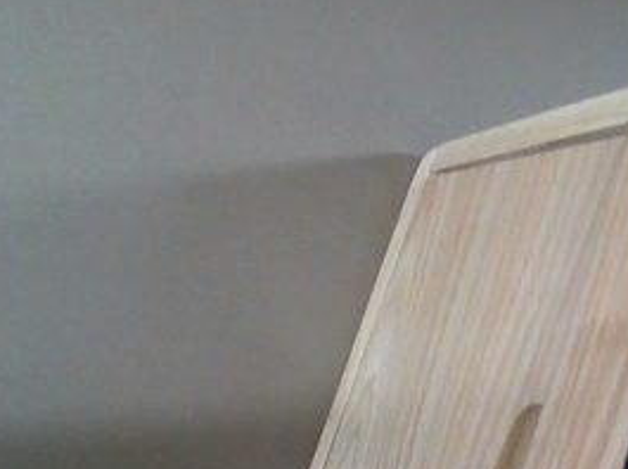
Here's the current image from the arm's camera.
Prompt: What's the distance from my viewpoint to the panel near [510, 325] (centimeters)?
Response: 29.4 centimeters

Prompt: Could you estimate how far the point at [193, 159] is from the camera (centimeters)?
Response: 40.6 centimeters

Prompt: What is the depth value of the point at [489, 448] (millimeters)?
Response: 278 millimeters

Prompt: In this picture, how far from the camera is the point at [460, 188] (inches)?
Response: 14.9 inches

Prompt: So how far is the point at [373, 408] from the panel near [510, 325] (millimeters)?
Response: 100 millimeters

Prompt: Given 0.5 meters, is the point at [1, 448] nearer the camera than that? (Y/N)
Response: Y

